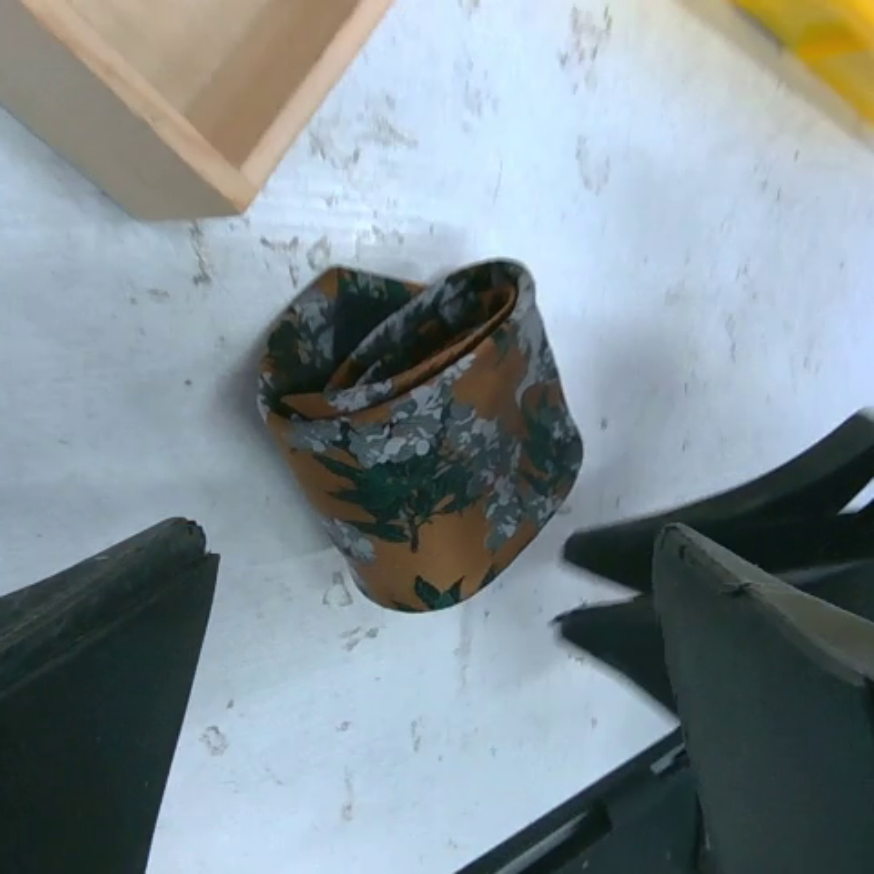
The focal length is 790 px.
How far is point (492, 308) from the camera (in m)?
0.24
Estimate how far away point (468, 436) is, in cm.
21.6
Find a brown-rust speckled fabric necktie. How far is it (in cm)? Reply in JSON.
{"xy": [412, 399], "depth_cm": 20.3}
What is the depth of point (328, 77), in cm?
17.1
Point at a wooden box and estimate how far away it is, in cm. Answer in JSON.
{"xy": [177, 77], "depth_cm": 19.8}
